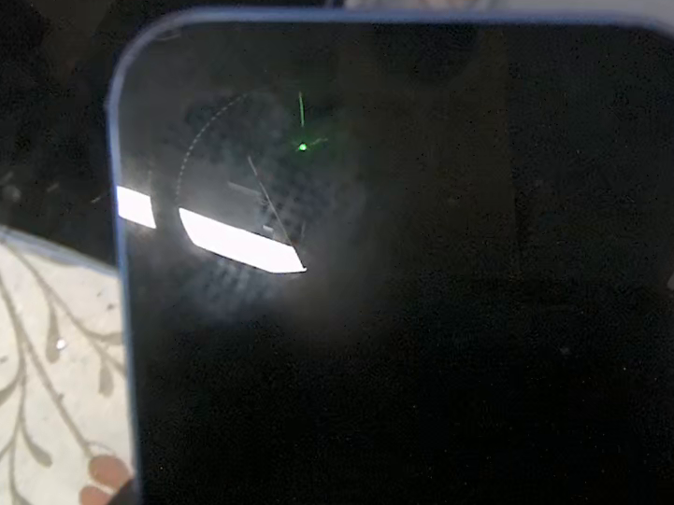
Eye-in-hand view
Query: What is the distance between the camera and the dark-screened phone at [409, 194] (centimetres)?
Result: 7.3 centimetres
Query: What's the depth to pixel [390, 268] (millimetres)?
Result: 75 millimetres
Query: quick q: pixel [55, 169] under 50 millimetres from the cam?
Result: no
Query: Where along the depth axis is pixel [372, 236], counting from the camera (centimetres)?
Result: 7.4 centimetres
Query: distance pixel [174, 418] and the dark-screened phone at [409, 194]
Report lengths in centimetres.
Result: 3.8 centimetres
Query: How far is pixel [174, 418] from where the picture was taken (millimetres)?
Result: 81 millimetres
